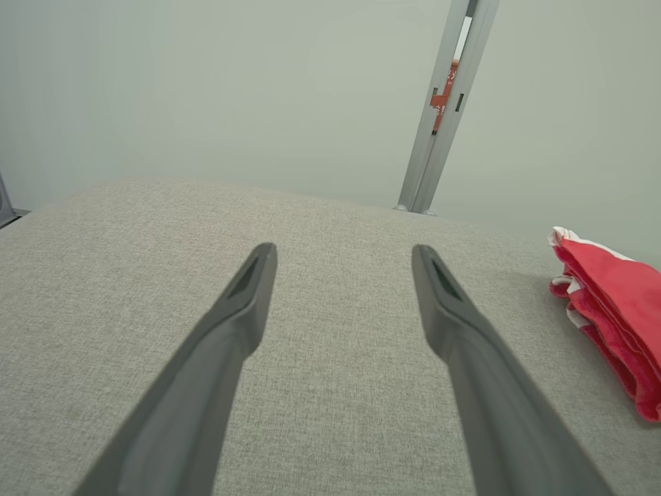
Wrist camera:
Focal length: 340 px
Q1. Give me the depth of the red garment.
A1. 9.3in

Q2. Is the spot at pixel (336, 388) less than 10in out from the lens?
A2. Yes

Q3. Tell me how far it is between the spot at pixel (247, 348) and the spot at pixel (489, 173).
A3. 30.7in

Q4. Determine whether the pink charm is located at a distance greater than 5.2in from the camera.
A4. Not found

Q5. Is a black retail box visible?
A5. No

